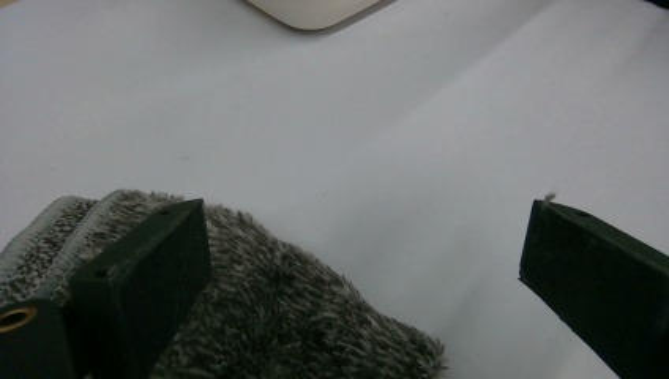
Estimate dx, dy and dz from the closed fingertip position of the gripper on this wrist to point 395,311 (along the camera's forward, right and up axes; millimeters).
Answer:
(25, 15, -42)

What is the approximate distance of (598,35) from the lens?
238 millimetres

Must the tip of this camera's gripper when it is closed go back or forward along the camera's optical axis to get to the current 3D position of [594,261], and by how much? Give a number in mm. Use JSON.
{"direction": "back", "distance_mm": 41}

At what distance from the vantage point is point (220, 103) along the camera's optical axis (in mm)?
211

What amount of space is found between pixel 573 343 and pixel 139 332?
0.147m

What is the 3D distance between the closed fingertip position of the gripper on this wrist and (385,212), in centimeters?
5.3

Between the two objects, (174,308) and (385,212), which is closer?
(174,308)

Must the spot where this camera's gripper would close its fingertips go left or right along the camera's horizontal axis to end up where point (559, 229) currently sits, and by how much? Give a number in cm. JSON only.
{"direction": "right", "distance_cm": 4.4}

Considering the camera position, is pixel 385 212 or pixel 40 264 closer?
pixel 40 264

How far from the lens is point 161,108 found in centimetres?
21.1

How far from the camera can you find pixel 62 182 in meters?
0.182

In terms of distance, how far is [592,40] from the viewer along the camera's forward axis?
9.28 inches

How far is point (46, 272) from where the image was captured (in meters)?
0.102

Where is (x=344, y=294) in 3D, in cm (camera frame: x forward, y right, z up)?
(11.7, 0.3, -3.6)

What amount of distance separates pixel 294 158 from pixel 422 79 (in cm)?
10.0

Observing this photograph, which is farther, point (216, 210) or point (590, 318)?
point (216, 210)

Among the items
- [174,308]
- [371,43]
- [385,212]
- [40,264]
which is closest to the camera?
[174,308]

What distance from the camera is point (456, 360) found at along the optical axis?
0.418 feet

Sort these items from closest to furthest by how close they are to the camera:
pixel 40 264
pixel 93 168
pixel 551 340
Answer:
pixel 40 264, pixel 551 340, pixel 93 168

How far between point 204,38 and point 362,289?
21.6 centimetres

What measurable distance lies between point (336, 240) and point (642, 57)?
9.37 inches

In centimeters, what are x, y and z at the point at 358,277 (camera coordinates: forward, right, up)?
(14.7, 1.0, -3.8)

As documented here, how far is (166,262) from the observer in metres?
0.071

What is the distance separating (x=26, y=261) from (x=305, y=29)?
0.218 metres

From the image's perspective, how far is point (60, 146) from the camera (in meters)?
0.196

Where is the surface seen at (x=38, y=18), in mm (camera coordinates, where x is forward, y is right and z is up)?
(272, -237, 137)

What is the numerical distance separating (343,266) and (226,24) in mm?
213
